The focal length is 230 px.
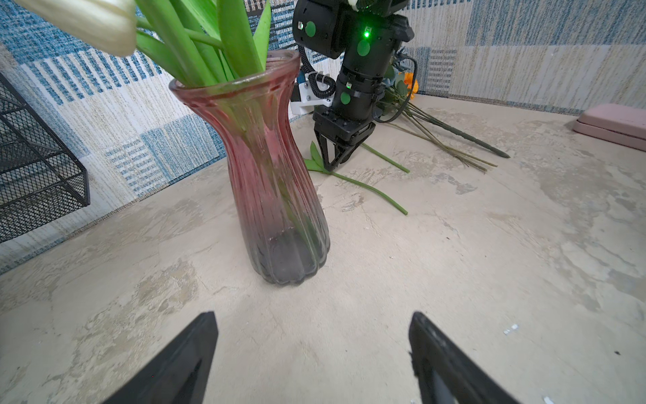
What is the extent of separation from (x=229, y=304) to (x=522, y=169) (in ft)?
1.509

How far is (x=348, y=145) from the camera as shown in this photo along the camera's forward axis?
1.087 ft

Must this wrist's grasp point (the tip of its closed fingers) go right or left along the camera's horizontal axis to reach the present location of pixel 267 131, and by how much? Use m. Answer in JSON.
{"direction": "left", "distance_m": 0.032}

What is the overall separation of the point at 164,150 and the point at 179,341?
53.5 centimetres

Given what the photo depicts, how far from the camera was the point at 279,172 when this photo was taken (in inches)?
7.80

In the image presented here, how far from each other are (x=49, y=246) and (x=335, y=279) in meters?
0.530

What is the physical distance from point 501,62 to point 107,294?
0.861 meters

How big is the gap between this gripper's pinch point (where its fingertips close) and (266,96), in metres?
0.130

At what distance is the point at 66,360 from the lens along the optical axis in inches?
9.93

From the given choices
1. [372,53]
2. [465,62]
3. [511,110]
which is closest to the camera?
[372,53]

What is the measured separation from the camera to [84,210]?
1.483 feet

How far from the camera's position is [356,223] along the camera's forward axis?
0.327 meters

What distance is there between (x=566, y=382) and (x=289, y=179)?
0.866 feet

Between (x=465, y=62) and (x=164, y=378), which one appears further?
(x=465, y=62)

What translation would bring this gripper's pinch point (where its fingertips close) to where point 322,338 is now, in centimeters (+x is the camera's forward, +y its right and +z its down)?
(13.1, 1.2, 8.3)

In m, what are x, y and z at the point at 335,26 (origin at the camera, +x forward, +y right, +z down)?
(0.264, 0.029, -0.185)

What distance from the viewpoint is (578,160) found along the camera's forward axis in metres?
0.344

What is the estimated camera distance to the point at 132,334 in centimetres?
26.1

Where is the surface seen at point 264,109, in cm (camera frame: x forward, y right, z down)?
(15.8, -3.2, -5.6)

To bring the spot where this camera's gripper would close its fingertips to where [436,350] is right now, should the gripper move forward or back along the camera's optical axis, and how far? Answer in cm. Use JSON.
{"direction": "back", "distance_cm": 1.7}

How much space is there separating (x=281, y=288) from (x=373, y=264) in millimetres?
115

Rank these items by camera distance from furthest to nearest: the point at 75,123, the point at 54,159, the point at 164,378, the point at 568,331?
the point at 75,123 → the point at 54,159 → the point at 568,331 → the point at 164,378

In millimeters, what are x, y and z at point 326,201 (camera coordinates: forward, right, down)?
(372, 25, 10)

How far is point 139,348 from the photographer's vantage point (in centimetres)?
24.8

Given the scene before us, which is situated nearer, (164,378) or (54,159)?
(164,378)

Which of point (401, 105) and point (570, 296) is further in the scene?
point (401, 105)

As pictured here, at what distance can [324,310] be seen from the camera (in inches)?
9.64
